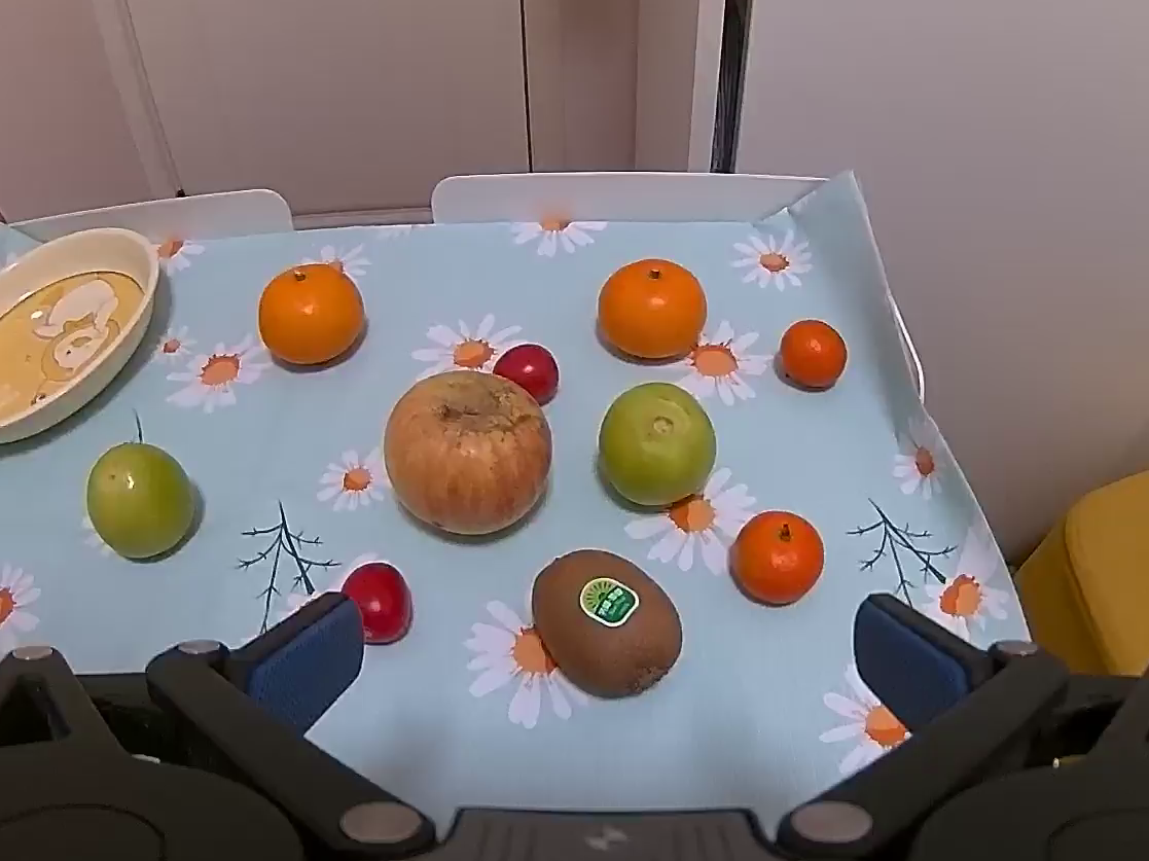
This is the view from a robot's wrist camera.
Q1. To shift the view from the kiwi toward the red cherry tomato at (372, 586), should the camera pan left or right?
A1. left

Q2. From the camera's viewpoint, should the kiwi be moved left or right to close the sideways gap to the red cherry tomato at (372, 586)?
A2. left

